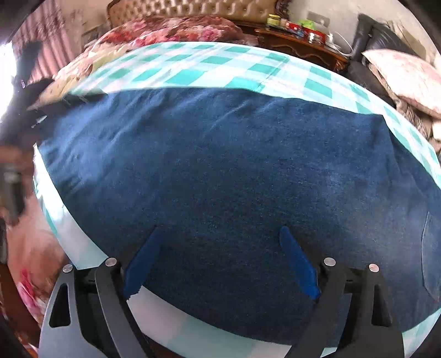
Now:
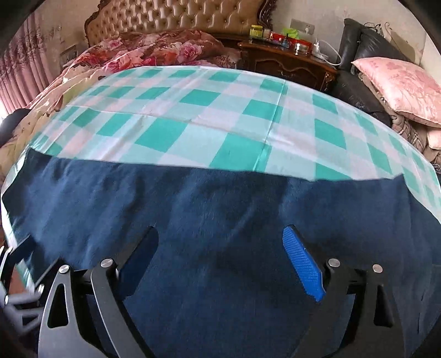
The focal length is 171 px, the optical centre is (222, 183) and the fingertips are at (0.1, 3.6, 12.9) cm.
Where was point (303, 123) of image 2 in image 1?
[295, 79]
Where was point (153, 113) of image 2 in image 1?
[179, 67]
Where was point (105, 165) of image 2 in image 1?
[140, 91]
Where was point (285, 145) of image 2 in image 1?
[275, 86]
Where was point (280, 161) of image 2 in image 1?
[270, 92]
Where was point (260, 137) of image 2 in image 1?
[257, 80]
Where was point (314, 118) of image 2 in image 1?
[306, 77]
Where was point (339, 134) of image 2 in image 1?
[327, 89]
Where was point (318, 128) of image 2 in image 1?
[307, 82]
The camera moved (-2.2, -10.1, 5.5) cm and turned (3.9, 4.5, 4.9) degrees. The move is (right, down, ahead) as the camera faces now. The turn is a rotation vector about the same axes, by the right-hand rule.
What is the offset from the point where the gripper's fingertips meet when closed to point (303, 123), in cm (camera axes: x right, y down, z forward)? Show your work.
Match in image 1: (295, 79)
Lens distortion: too large to triangulate
Depth ≈ 23.0 cm
Right of the camera ≈ 12.4 cm
Down from the camera ≈ -9.1 cm
Offset = (right, down, depth) - fingertips = (12.4, -9.1, 23.0) - (0.1, 3.6, 12.9) = (12.3, -12.7, 10.1) cm
If I closed now, would that point be between the fingertips? no
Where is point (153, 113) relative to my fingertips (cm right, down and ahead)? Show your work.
Match in image 1: (179, 67)
Lens distortion: too large to triangulate
Depth ≈ 24.7 cm
Right of the camera ≈ -11.2 cm
Down from the camera ≈ -11.5 cm
Offset = (right, down, depth) - fingertips = (-11.2, -11.5, 24.7) - (0.1, 3.6, 12.9) = (-11.3, -15.1, 11.8) cm
If I closed now, would that point be between the fingertips? no
